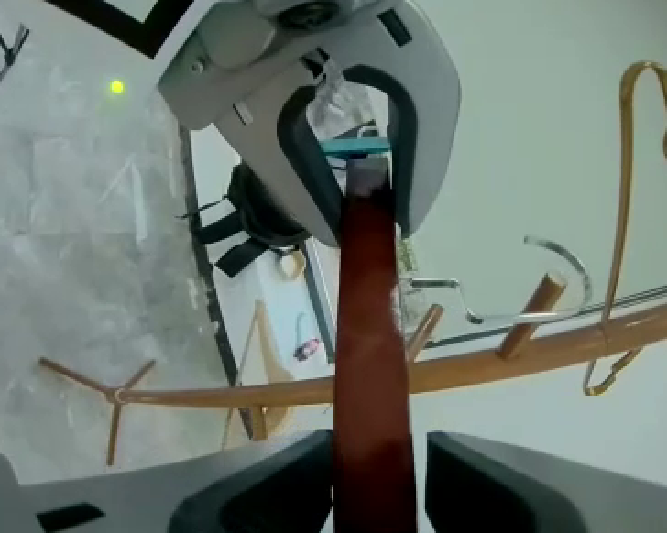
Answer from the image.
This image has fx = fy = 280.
Q: How far does the camera sit from the spot at [609, 206]?
Options: 0.406 m | 0.681 m
A: 0.681 m
Q: Between the spot at [297, 88] and the spot at [173, 334], which is nearer the lens?
Options: the spot at [173, 334] | the spot at [297, 88]
A: the spot at [297, 88]
Q: Is the spot at [251, 279] nearer the camera than the spot at [382, 48], or is it the reverse?
Options: the spot at [251, 279] | the spot at [382, 48]
A: the spot at [382, 48]
Q: So is the spot at [213, 246] further from the camera than 0.5 m, would you say?
Options: Yes | No
A: Yes
Q: how far away is the spot at [251, 279] from the spot at [173, 207]
Options: 0.401 m | 0.592 m | 0.874 m | 0.272 m
A: 0.592 m
Q: How far away from the viewer does the spot at [173, 207] sit?
Options: 2.133 m | 1.279 m
A: 1.279 m
